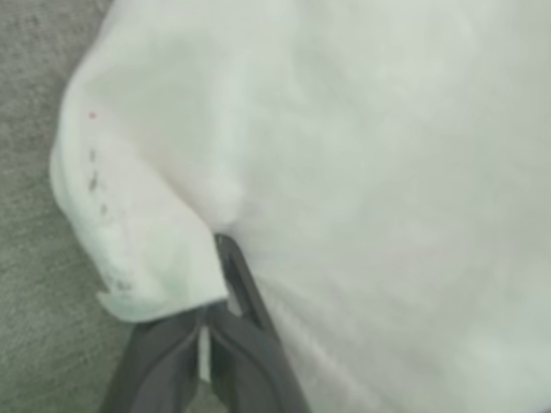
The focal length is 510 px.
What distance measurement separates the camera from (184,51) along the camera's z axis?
81mm

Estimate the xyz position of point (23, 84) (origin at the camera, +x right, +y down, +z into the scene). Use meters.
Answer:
(-0.038, -0.019, 0.072)

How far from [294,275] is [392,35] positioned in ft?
0.153

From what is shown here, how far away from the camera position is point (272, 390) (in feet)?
0.232

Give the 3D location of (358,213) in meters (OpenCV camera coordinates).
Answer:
(0.015, 0.001, 0.101)

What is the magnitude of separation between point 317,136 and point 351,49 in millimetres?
16

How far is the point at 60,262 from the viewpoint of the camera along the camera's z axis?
3.10 inches

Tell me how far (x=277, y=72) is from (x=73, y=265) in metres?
0.047

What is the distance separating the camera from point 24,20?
70 mm

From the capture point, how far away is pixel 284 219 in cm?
9.6

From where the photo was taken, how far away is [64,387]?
0.084m

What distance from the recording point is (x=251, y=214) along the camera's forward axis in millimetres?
93

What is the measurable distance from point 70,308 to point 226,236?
1.20 inches

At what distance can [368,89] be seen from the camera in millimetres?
95

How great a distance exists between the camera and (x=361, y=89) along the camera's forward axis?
9.4cm

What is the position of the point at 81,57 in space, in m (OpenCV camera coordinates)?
(-0.029, -0.023, 0.074)

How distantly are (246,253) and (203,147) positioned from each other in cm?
2.2
